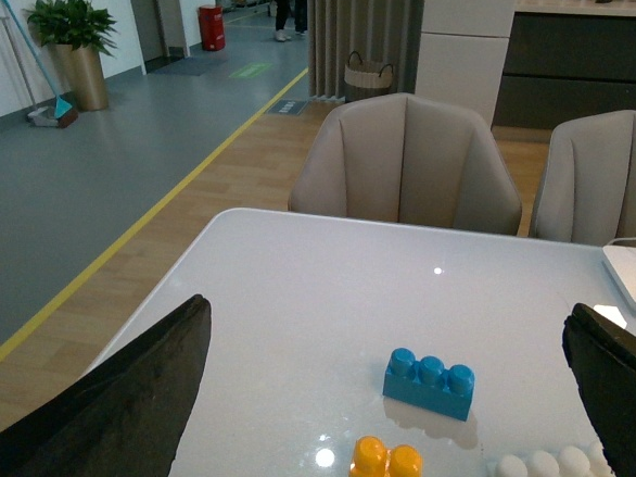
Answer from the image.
Q: Does the blue brick lie closer than 20 centimeters to the tips of the claw?
A: No
